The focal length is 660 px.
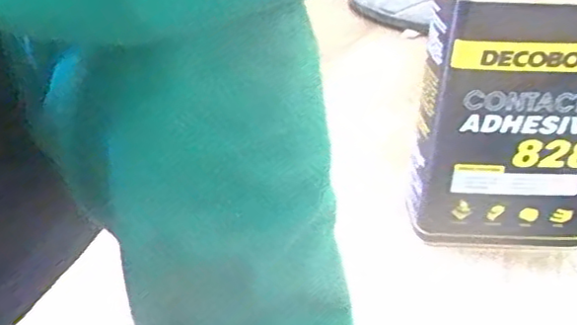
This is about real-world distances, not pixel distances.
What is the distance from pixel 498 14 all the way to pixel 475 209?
0.18m

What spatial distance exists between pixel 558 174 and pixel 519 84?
0.10 m

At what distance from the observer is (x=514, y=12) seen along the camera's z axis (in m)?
0.57

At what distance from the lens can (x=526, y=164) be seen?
0.60 m

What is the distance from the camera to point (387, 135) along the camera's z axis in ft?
2.25

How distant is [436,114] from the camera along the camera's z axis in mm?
597

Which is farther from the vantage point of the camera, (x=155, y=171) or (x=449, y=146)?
(x=449, y=146)

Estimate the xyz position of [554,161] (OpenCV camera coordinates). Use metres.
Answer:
(0.242, -0.001, 0.605)

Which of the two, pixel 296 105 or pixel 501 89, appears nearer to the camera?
pixel 296 105

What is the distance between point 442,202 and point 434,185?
0.70 inches

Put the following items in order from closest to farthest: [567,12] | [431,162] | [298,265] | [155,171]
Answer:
[155,171] → [298,265] → [567,12] → [431,162]

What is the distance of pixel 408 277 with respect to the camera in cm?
68.9

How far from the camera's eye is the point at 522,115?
1.909 ft

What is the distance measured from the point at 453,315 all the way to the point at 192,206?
1.780 ft

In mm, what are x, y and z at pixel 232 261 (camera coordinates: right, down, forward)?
(-17, 30, 201)

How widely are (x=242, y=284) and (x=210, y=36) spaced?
0.08 meters

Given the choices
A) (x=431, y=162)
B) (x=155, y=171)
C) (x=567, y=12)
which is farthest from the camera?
(x=431, y=162)

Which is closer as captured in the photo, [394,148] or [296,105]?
[296,105]

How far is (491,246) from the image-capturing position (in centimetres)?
64.2

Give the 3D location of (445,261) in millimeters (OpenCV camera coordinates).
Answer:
(154, 97, 655)

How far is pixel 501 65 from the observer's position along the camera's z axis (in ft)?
1.82

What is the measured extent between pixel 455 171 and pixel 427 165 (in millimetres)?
29

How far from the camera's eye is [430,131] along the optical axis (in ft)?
2.02
